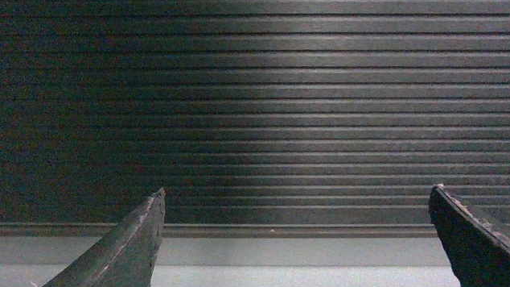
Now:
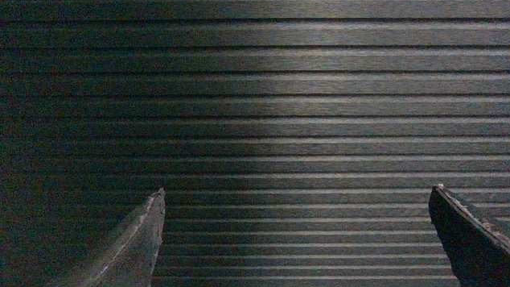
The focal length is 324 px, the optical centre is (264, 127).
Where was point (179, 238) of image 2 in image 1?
[200, 165]
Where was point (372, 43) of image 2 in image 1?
[336, 10]
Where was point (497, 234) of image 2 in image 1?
on the gripper
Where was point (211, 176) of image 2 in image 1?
[225, 113]
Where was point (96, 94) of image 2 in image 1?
[146, 50]
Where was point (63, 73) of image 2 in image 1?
[124, 35]
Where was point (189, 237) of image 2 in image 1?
[207, 165]
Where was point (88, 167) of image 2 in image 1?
[136, 106]
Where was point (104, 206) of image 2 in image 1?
[146, 138]
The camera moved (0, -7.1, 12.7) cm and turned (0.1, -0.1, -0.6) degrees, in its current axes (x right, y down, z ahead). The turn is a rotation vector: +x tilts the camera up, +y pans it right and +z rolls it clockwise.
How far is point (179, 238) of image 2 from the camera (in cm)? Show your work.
In image 1: (200, 165)
Lens distortion: small
Corrected for the turn = (200, 165) rotated by (-0.1, 0.1, 0.6) degrees = (200, 165)
Parallax in y = 165 - 238 = -73 px
Pixels from centre = 165 - 127 = 38 px
Depth = (focal length * move down - pixels from centre * move ahead) / parallax = (324 * (-7.1) - 38 * 12.7) / (-73) = (-2300.4 - 482.6) / (-73) = -2783 / (-73) = 38.1 cm
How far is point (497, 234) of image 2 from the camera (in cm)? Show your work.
In image 1: it moves with the camera, so can't triangulate
Estimated depth ~ 7.7 cm
